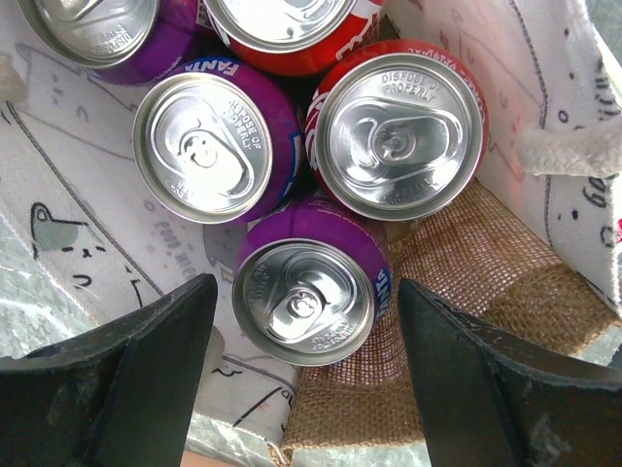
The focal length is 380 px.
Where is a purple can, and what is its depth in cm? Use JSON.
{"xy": [219, 153], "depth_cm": 13.5}
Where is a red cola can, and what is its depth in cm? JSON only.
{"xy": [396, 130], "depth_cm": 12.3}
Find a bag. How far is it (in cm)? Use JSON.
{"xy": [81, 224], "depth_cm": 13.1}
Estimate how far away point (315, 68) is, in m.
0.128
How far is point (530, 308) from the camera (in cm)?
11.2
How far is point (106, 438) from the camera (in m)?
0.072
